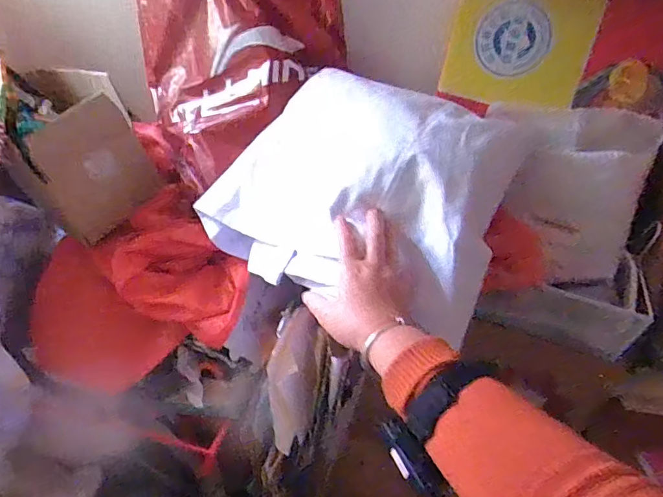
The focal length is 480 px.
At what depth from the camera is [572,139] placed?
2.059ft

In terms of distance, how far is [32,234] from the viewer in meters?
0.769

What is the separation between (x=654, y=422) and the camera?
736 mm

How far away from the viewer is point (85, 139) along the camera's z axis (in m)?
0.670

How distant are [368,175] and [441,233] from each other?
0.346ft

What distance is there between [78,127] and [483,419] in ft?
2.065

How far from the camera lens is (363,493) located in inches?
33.88

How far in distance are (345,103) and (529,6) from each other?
24.4cm

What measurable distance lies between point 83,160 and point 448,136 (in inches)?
19.73

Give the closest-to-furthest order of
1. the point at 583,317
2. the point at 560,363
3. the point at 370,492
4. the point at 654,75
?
the point at 654,75 < the point at 583,317 < the point at 560,363 < the point at 370,492

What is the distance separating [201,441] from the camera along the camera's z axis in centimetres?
84.7

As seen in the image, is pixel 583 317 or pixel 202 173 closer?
pixel 583 317

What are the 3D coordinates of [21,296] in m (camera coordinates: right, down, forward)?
(-0.483, 0.074, 0.745)

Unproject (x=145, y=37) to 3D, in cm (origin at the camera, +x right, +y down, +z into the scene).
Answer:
(-30.4, -34.4, 78.3)

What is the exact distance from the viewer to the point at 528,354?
29.06 inches

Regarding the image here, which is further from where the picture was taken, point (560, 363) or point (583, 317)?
point (560, 363)

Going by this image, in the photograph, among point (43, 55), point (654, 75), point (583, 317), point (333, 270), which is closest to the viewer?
point (333, 270)

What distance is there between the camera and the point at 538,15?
0.567m

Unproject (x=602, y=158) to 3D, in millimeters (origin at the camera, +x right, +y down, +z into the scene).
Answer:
(348, -116, 615)

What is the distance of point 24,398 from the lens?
68.8cm

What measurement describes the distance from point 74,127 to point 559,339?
0.741m

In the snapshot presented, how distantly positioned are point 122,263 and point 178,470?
373 mm

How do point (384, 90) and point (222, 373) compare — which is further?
point (222, 373)
